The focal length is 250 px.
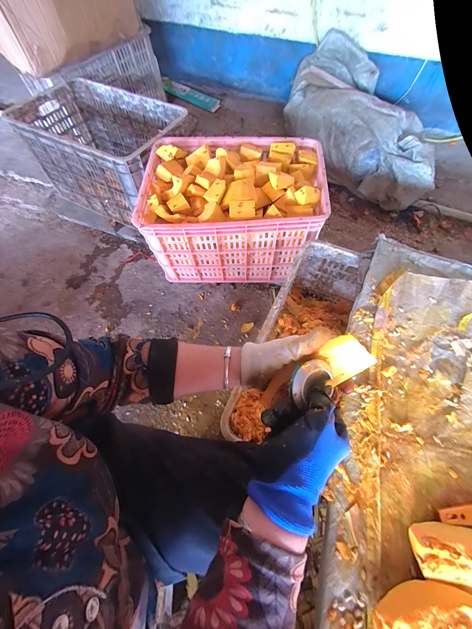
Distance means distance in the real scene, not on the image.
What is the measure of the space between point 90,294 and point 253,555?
0.97 m

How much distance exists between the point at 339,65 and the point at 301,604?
175.3cm

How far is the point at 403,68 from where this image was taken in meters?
0.99

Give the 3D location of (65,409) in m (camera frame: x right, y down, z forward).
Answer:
(-0.177, 0.099, 0.257)

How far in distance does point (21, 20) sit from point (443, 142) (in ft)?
5.40

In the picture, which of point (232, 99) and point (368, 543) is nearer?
point (368, 543)

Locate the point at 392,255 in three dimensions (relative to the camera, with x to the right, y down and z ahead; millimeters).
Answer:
(372, -140, 587)

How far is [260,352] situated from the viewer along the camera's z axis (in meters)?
0.32

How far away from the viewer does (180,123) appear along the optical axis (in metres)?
0.83

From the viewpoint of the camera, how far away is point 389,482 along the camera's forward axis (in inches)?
16.25

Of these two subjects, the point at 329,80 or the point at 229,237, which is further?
the point at 329,80

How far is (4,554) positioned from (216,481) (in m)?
0.22

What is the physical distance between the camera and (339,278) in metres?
0.71

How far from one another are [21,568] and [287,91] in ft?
5.50

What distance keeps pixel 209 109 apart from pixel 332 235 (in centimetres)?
98.5

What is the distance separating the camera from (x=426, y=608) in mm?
332

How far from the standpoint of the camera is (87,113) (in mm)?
1041

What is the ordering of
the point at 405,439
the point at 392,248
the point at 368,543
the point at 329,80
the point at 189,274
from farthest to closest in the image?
1. the point at 329,80
2. the point at 189,274
3. the point at 392,248
4. the point at 405,439
5. the point at 368,543

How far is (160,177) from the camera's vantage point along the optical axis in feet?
2.42

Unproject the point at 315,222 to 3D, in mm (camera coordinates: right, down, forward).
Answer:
(202, -233, 630)

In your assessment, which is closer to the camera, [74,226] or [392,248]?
[392,248]

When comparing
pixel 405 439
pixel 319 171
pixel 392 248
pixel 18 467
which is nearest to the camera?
pixel 18 467

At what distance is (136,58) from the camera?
3.430 ft
